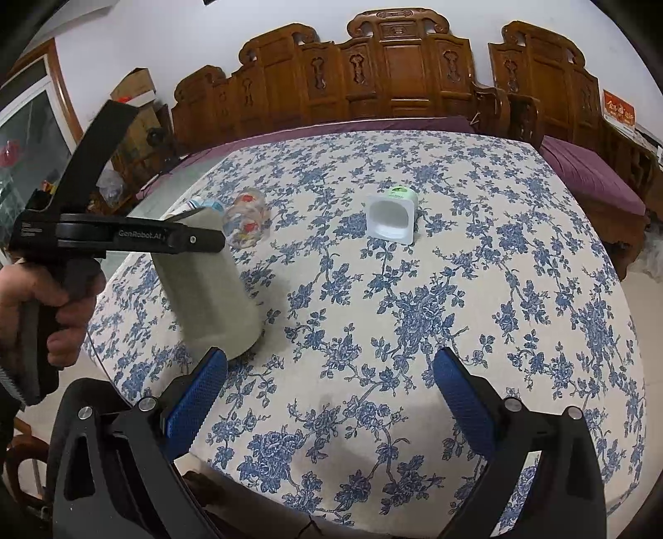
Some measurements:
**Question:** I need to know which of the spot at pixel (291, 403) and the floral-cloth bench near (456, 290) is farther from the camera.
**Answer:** The floral-cloth bench near (456, 290)

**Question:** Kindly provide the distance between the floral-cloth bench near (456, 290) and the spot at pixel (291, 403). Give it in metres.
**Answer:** 0.203 m

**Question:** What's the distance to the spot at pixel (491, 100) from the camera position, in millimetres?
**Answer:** 563 mm

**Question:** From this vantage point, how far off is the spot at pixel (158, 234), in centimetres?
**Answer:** 12.8 cm

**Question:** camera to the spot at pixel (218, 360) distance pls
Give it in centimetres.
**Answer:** 10.3 cm

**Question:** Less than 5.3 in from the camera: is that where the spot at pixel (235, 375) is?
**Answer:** No

